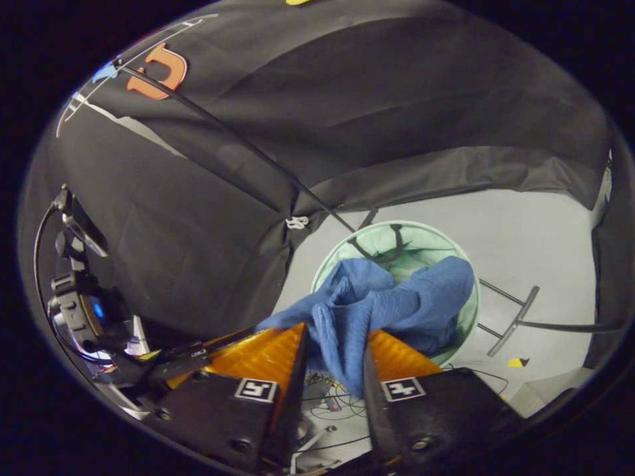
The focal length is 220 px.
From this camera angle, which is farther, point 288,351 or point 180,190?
point 180,190

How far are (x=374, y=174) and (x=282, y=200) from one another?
37.3 centimetres

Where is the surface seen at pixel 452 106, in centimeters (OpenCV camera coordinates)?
(36.6, -42.5, 38.7)

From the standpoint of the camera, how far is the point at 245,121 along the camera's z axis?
0.489 m

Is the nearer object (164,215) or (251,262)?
(164,215)

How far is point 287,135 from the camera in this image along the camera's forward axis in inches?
22.06

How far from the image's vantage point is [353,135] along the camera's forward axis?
0.568 meters

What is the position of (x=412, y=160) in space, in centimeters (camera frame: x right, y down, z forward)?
(30.2, -28.6, 59.4)

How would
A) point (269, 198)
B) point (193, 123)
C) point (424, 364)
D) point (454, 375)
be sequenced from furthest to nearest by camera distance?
point (269, 198), point (193, 123), point (424, 364), point (454, 375)

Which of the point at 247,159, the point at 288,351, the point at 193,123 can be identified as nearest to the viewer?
the point at 288,351

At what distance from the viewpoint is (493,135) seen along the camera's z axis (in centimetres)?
39.1

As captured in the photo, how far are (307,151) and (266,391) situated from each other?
0.681 metres

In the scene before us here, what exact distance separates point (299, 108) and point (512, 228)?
2.071 feet

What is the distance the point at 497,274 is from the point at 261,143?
2.377 ft

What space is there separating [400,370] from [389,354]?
0.056 feet

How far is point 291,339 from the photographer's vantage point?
12.4 centimetres

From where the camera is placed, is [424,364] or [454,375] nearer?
[454,375]

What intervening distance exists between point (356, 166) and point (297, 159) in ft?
0.676

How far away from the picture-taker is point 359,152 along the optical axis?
636 mm

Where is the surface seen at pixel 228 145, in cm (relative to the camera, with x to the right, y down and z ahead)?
(-27.6, -32.3, 55.2)

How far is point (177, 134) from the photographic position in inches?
18.12

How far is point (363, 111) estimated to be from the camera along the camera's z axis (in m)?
0.484

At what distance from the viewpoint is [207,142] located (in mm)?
521
